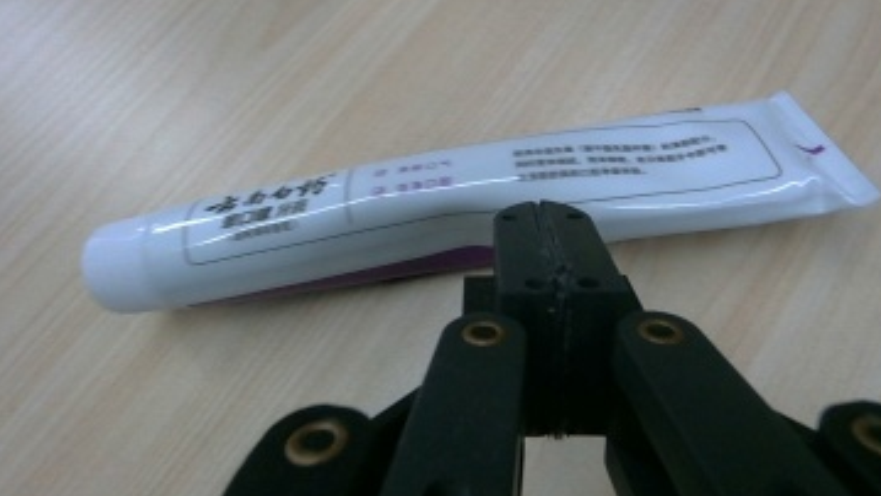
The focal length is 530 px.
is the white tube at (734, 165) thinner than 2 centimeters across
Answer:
no
